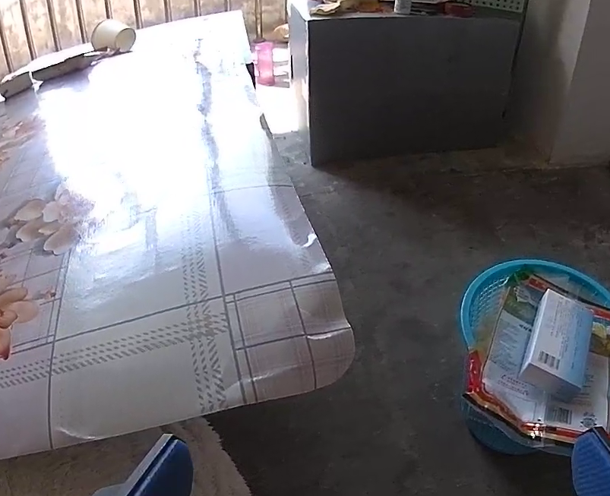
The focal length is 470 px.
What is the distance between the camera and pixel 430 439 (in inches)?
24.81

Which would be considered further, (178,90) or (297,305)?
(178,90)

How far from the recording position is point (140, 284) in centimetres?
23.7

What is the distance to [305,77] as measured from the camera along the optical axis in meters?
1.117

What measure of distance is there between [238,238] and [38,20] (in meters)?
2.364

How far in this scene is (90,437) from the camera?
0.168 metres

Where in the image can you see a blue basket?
[475, 301]

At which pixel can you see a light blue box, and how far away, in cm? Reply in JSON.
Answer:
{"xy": [559, 335], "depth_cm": 46.3}

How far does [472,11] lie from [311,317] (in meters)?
1.135

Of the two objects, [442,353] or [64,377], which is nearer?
[64,377]

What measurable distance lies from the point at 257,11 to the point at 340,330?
7.556ft

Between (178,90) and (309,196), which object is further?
(309,196)

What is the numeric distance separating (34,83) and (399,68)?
0.836m

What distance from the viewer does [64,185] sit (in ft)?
1.093

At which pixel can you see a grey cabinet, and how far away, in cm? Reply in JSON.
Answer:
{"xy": [407, 88], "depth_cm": 114.1}

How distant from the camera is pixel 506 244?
961mm

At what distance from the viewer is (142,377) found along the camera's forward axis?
19.2 centimetres

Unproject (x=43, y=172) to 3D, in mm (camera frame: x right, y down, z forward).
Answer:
(-227, -71, 357)

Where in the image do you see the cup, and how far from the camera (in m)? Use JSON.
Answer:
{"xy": [112, 35], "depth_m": 0.785}

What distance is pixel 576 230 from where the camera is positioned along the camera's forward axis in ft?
3.259

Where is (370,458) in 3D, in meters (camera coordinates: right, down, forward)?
(0.087, 0.298, 0.615)
